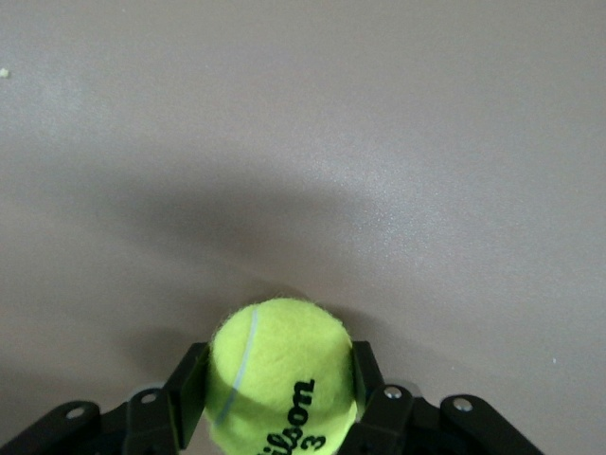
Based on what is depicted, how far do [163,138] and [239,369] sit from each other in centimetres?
11.7

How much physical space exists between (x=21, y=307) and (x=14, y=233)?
37mm

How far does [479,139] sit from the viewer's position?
0.179 meters

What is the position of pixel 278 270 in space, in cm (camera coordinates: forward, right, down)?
(18.2, -1.3, 2.1)

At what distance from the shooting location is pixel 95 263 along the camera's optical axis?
182 mm

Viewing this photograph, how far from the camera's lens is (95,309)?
0.183 meters

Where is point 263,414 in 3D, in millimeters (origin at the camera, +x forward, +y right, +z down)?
(120, -14, 61)

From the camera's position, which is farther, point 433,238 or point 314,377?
point 433,238

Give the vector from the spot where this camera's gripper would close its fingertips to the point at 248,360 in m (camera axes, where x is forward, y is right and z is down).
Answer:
(-0.038, -0.009, -0.015)

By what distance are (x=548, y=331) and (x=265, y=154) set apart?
0.167 meters

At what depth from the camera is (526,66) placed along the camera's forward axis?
17.8cm

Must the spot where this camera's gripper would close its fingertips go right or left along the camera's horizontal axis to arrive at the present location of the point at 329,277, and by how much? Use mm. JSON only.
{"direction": "right", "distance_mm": 23}

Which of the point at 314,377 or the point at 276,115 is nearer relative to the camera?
the point at 314,377

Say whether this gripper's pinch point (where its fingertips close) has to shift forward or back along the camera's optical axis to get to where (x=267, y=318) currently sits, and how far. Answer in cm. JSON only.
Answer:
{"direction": "back", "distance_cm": 2.7}

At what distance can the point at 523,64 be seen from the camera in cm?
17.8

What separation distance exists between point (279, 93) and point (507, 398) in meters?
0.191

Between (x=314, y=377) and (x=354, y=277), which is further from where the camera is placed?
(x=354, y=277)

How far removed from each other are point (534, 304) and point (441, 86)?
0.386 feet

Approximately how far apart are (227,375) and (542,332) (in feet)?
0.512

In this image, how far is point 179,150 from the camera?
180 millimetres

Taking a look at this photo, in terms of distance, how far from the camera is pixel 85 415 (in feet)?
0.340

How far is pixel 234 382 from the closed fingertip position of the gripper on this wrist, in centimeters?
4.3

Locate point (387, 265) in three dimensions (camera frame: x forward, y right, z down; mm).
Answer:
(182, 41, 18)

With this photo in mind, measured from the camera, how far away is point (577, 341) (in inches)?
7.18

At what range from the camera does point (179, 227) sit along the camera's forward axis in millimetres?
182
